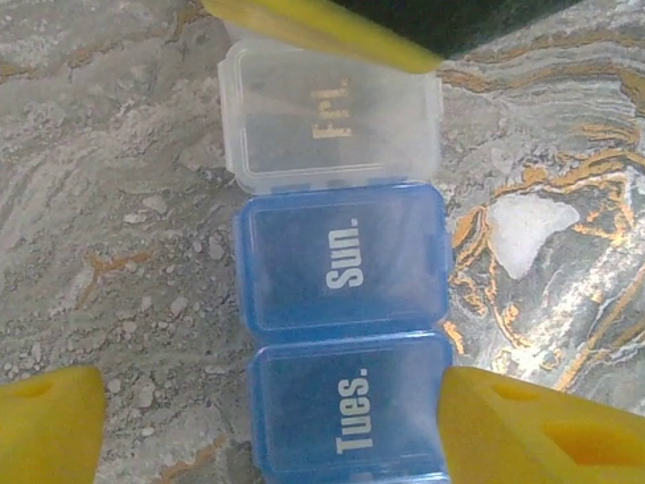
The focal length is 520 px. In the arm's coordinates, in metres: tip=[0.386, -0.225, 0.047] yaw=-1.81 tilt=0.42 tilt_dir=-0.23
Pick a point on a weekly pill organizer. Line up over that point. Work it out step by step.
Weekly pill organizer: at (344, 320)
Spot straight below the gripper: (271, 383)
Offset right in the image ~ 0.015 m
Offset up in the image ~ 0.012 m
Image right, in the arm's axes = (cos(yaw), sin(yaw)) = (cos(-1.81), sin(-1.81)) = (-0.237, -0.972)
Image up, in the arm's axes = (-sin(yaw), cos(yaw)) = (0.972, -0.237)
Move = offset right * image right + offset up * image up = 0.015 * (-0.237, -0.972) + 0.012 * (0.972, -0.237) = (0.008, -0.017) m
New position = tip + move = (0.386, -0.225) + (0.008, -0.017) = (0.394, -0.242) m
Distance to move = sqrt(0.008**2 + (-0.017)**2) = 0.019 m
Lined up already (within 0.02 m)? 0.019 < 0.02, so yes
